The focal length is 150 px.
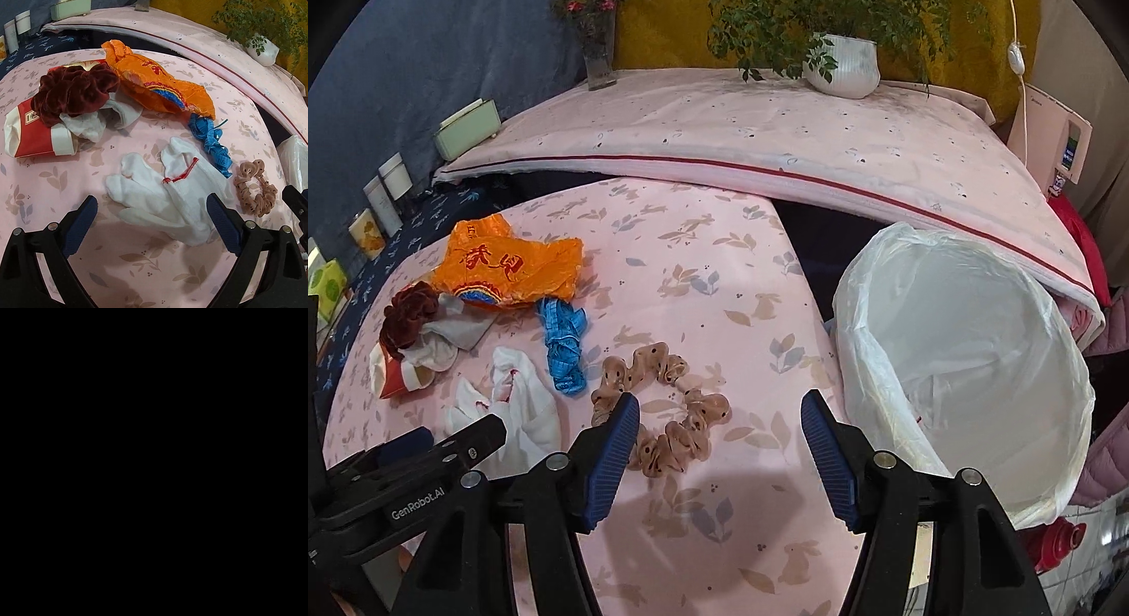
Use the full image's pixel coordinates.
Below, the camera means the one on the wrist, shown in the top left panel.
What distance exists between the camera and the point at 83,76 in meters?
0.097

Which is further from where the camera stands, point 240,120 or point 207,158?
point 240,120

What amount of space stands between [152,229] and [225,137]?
0.150m

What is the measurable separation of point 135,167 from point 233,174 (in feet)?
0.384

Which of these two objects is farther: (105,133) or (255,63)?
(255,63)

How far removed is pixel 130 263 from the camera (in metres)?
0.096

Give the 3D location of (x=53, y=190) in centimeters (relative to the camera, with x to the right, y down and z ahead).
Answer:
(-9.5, 3.5, 11.2)

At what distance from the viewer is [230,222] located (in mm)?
70

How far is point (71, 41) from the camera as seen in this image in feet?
1.203

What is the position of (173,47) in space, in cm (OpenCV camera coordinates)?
(4.8, -25.6, 27.9)

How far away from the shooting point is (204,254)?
0.358 ft

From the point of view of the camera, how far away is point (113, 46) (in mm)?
150

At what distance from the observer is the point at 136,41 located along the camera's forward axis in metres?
0.310

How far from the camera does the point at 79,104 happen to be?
0.087m

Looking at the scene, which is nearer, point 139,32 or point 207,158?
point 207,158

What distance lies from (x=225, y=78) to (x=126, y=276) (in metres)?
0.381

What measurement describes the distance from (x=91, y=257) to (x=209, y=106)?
201 millimetres
